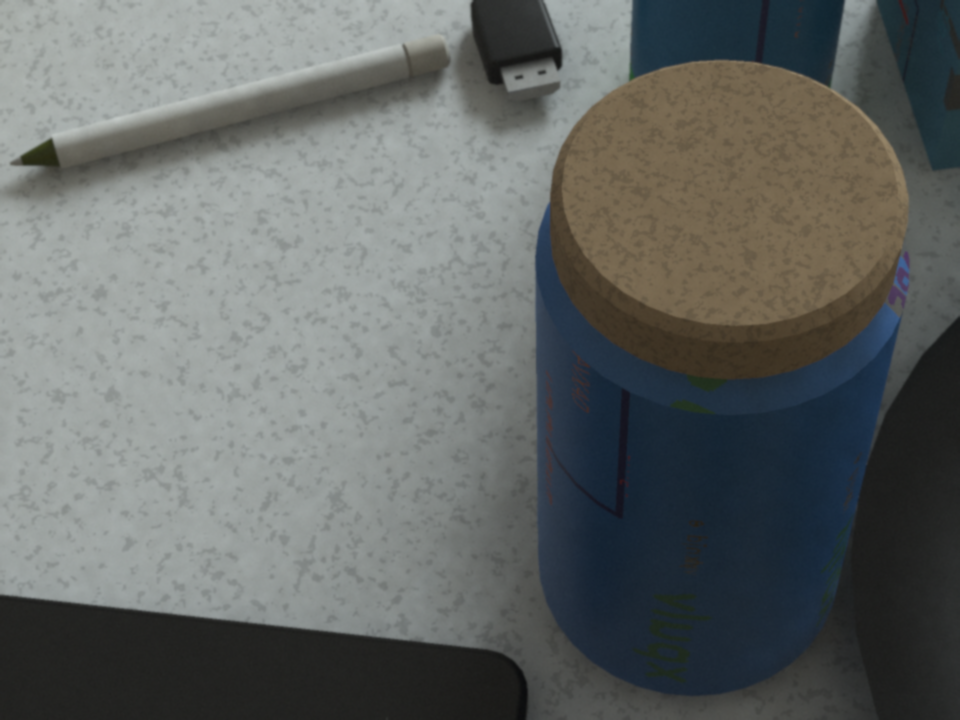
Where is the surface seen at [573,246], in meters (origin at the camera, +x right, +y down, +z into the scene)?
(0.016, -0.019, 0.360)

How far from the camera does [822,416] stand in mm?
372

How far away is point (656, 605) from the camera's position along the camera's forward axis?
42.6cm

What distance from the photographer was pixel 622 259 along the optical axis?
1.173 feet

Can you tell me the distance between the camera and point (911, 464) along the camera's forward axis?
1.563ft

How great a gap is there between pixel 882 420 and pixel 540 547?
9.5 centimetres

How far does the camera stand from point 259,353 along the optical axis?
1.696ft

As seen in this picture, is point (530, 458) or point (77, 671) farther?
point (530, 458)

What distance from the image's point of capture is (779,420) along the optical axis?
14.45 inches

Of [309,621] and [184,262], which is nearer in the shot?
[309,621]

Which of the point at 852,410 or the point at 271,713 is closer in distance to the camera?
the point at 852,410

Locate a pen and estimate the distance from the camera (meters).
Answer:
[239,103], 0.551 meters

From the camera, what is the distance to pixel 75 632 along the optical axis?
46.7 cm

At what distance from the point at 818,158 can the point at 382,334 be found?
174mm

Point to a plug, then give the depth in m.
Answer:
(517, 46), 0.556 m

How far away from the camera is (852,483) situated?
41.0cm

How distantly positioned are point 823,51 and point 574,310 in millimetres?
175

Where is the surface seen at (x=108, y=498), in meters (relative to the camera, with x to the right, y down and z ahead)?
(-0.086, 0.032, 0.496)

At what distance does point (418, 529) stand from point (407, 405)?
34 millimetres
